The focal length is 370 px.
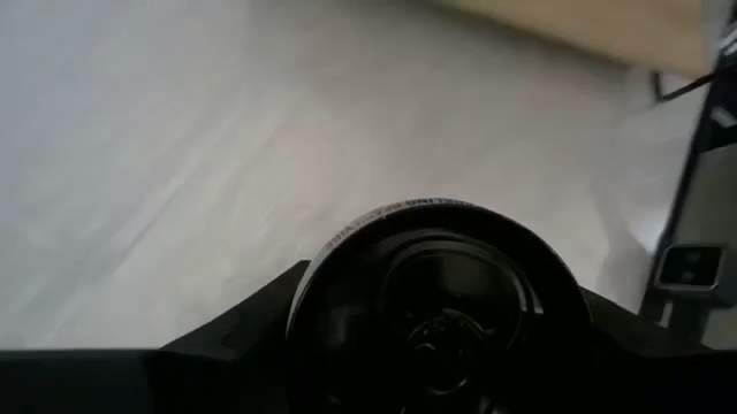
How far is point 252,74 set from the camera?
251 millimetres

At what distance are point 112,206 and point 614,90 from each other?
430 mm

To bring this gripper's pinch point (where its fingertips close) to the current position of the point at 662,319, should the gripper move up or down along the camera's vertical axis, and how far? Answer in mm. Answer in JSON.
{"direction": "down", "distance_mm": 72}

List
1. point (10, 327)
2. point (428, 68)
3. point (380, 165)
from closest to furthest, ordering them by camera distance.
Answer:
1. point (10, 327)
2. point (380, 165)
3. point (428, 68)

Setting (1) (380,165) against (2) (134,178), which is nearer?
(2) (134,178)

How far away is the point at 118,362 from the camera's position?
0.035 metres

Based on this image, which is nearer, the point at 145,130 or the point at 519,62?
the point at 145,130

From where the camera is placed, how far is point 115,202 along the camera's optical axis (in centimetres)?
21.2

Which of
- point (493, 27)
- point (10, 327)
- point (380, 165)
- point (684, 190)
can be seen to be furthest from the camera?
point (684, 190)

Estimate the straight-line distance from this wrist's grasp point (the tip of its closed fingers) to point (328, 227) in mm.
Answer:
145

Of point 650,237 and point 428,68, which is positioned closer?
point 428,68

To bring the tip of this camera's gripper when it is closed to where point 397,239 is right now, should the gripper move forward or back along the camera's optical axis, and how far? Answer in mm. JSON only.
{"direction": "back", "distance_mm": 34}

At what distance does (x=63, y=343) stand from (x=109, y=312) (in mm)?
24

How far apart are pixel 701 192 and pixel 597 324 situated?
0.421 m

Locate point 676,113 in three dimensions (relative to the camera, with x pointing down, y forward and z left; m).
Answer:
(-0.102, 0.386, -0.319)

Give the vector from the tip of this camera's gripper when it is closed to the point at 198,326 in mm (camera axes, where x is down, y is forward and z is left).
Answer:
(48, 105, 111)

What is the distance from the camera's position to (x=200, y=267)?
220mm

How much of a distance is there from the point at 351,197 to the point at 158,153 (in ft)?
0.403

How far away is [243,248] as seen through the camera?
23.0cm

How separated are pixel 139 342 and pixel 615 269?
1.182 feet

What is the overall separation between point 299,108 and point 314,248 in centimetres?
9.7

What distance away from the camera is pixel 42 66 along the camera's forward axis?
213 millimetres

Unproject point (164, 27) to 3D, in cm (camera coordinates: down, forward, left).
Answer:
(-11.9, 23.8, 13.4)

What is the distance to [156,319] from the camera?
0.685 ft

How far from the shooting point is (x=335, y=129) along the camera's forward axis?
26.3 cm

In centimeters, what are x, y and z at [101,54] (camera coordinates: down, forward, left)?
(-9.5, 22.4, 16.4)

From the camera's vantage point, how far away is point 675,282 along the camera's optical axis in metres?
0.301
